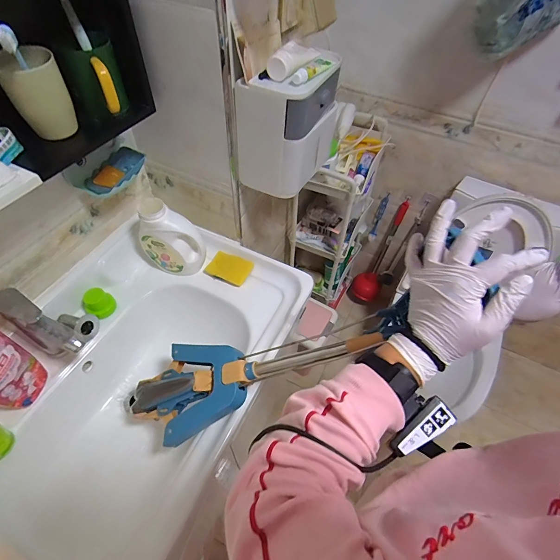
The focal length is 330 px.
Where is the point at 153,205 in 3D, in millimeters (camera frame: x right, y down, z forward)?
(-266, -157, 688)

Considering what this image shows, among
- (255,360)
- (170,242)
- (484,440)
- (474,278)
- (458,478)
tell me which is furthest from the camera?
(484,440)

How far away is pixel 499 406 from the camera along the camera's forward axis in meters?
1.472

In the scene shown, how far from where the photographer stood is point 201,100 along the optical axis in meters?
0.592

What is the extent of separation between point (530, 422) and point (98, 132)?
1847 mm

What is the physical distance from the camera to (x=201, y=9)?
473 millimetres

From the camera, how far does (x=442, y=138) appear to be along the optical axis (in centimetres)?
105.9

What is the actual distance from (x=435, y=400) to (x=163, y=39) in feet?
2.120

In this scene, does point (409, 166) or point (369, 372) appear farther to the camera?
point (409, 166)

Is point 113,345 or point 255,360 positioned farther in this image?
point 113,345

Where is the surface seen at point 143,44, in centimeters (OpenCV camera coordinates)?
(-22.6, -39.0, 54.2)

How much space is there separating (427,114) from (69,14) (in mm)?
950

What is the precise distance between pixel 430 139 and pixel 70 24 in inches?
39.52

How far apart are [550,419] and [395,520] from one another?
155.5cm

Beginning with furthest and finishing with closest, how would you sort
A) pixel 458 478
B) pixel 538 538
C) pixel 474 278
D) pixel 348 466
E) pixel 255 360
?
1. pixel 255 360
2. pixel 458 478
3. pixel 474 278
4. pixel 348 466
5. pixel 538 538

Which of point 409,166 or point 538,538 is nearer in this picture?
point 538,538

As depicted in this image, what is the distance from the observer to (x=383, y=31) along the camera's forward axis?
2.874 feet

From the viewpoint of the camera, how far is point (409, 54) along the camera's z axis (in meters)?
0.892

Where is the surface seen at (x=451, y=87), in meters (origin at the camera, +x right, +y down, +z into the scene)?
(0.479, -0.538, 0.915)

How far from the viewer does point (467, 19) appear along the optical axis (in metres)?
0.708

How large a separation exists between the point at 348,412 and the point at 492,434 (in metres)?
1.519

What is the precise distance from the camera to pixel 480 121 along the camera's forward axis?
0.980 meters

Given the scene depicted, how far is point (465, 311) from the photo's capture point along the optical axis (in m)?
0.308
